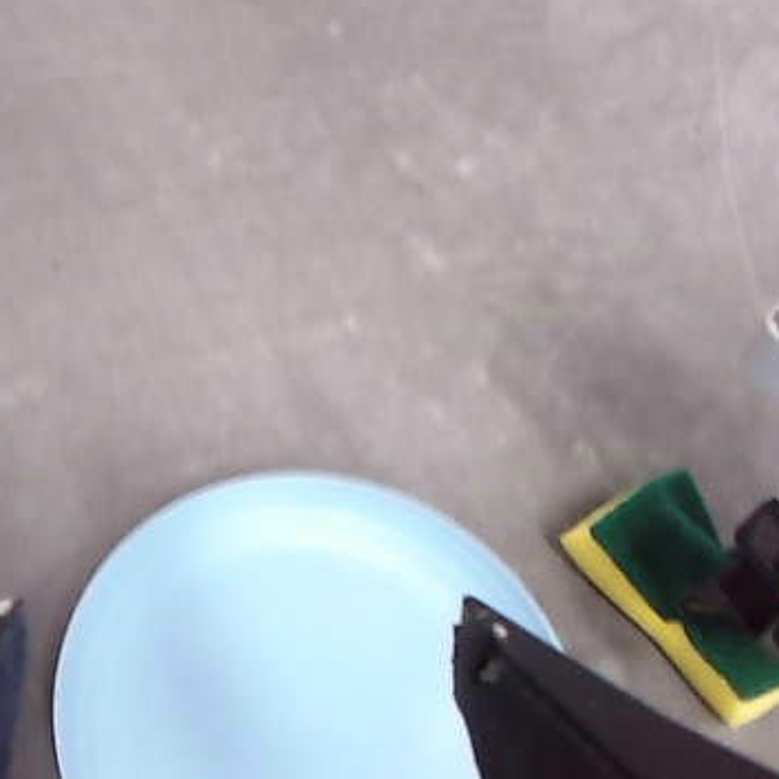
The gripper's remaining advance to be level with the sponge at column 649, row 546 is 273 millimetres.
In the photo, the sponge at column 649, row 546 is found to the right of the gripper.
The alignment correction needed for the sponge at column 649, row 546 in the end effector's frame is 175 millimetres to the right and 126 millimetres down.
